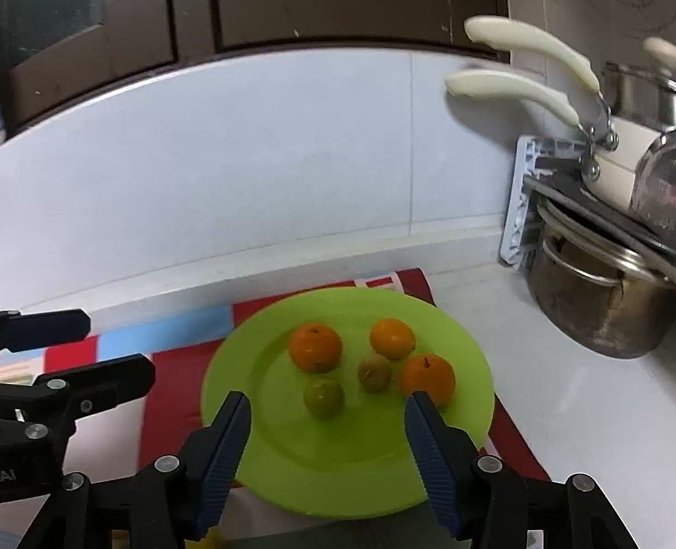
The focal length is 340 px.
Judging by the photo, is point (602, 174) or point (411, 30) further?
point (411, 30)

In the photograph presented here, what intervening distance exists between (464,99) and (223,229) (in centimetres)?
27.7

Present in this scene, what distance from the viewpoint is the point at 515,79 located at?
0.778 ft

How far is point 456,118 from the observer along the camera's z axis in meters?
0.31

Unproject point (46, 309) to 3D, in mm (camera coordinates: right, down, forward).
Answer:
(-335, 31, 286)

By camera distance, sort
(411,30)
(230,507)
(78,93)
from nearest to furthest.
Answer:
(230,507)
(78,93)
(411,30)

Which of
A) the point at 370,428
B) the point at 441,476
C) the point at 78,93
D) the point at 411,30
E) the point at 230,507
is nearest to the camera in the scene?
the point at 441,476

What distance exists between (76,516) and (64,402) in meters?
0.05

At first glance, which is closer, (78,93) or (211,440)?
(211,440)

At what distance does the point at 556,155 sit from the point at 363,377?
324 mm

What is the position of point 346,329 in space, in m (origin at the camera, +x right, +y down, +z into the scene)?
(0.008, 0.049, 0.303)

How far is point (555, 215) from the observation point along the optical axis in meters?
0.27

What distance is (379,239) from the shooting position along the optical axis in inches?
14.32

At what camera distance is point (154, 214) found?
28.6cm

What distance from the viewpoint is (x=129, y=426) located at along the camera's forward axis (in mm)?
224

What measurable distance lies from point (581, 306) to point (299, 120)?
0.31 m

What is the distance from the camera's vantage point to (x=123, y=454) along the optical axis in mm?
200

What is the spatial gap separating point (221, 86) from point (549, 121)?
1.215 feet

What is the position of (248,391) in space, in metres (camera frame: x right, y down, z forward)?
(-0.069, 0.089, 0.245)

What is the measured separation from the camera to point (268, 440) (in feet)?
0.69

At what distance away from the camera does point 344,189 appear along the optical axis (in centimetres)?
32.8

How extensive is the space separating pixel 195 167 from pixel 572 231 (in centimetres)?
33.8
